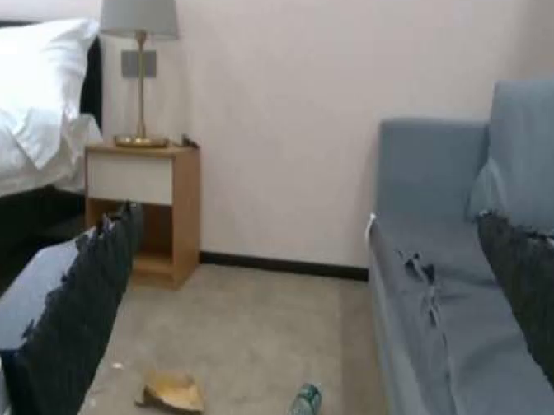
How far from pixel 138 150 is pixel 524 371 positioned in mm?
1432

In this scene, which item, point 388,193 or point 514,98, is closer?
point 514,98

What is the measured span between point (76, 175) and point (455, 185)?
1.550 meters

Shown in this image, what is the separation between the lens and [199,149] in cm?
189.4

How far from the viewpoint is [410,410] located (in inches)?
24.53

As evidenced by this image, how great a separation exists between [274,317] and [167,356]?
1.445 ft

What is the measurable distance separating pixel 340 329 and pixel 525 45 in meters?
1.185

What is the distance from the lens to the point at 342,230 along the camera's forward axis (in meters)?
1.887

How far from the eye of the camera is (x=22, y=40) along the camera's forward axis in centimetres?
175.1

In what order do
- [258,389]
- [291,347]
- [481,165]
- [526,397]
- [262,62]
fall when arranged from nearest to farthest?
[526,397] → [258,389] → [291,347] → [481,165] → [262,62]

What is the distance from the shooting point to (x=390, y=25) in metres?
1.751

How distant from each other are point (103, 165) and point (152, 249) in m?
0.377

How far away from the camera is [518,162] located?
1.320 m

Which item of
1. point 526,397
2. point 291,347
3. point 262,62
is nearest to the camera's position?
point 526,397

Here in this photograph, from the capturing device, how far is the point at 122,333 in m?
1.338

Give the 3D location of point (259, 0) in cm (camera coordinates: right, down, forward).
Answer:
(-8.1, -70.0, 181.7)

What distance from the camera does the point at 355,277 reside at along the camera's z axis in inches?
75.17

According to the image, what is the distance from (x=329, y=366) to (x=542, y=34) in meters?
1.369

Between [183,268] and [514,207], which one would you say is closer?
[514,207]

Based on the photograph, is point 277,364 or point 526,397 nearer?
point 526,397

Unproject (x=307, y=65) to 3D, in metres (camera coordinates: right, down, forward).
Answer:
(0.139, -0.482, 1.826)

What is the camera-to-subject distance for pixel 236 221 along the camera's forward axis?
194.9 centimetres

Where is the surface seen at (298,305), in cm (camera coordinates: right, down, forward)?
(8.4, 30.2, 162.6)
